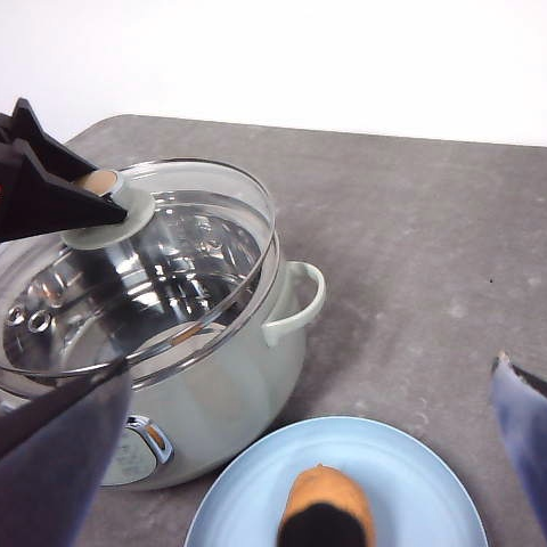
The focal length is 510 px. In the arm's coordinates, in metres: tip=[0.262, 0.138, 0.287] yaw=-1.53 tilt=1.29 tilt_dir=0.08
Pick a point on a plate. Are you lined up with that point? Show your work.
Plate: pixel (422, 506)
Where the gripper would land, going straight down: below the picture
Error right in the picture ≈ 0.054 m
Error up in the picture ≈ 0.101 m
Picture right, in the arm's axes = (cos(yaw), sin(yaw)) = (cos(-1.53), sin(-1.53)) = (0.041, -0.999)
Picture up, in the arm's axes = (-sin(yaw), cos(yaw)) = (0.999, 0.041)
Move = error right × picture right + error up × picture up = 0.054 × (0.041, -0.999) + 0.101 × (0.999, 0.041) = (0.103, -0.050) m
Target = tip + move = (0.262, 0.138) + (0.103, -0.050) = (0.365, 0.088) m
Distance to move = √(0.103² + (-0.050)²) = 0.114 m
Lined up (within 0.02 m)? 0.114 ≥ 0.02, so no
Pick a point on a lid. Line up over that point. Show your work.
Lid: pixel (55, 310)
Where the gripper would land, going straight down: below the picture
Error right in the picture ≈ -0.251 m
Error up in the picture ≈ 0.254 m
Picture right, in the arm's axes = (cos(yaw), sin(yaw)) = (cos(-1.53), sin(-1.53)) = (0.041, -0.999)
Picture up, in the arm's axes = (-sin(yaw), cos(yaw)) = (0.999, 0.041)
Move = error right × picture right + error up × picture up = -0.251 × (0.041, -0.999) + 0.254 × (0.999, 0.041) = (0.243, 0.261) m
Target = tip + move = (0.262, 0.138) + (0.243, 0.261) = (0.505, 0.399) m
Distance to move = √(0.243² + 0.261²) = 0.357 m
Lined up already (within 0.02 m)? 0.357 ≥ 0.02, so no
